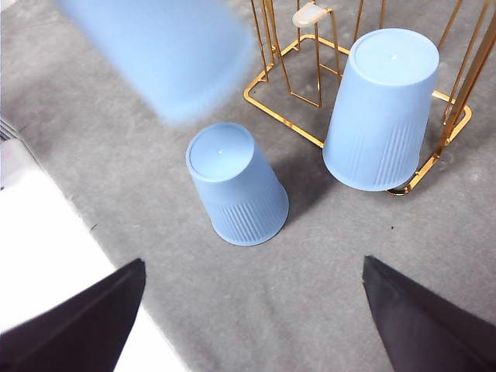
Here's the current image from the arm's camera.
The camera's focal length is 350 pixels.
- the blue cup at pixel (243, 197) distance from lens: 27.9 cm
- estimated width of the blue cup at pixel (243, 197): 6.3 cm
